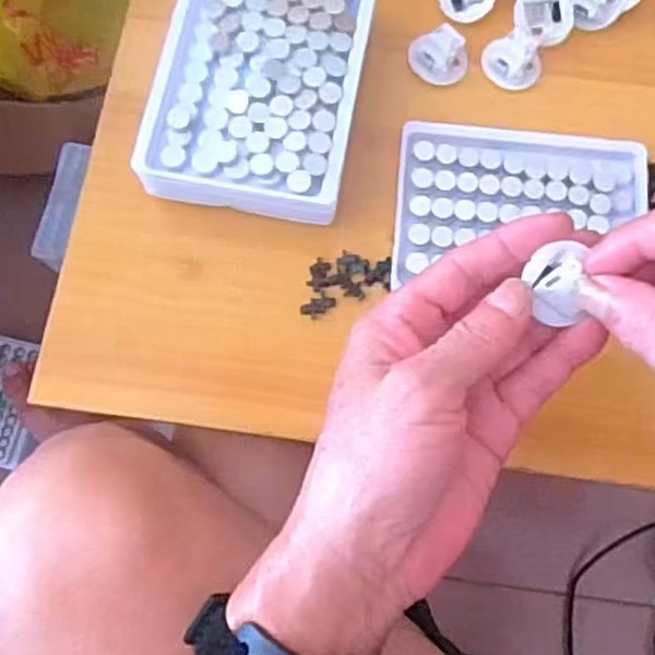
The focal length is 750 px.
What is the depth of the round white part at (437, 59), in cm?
40.8
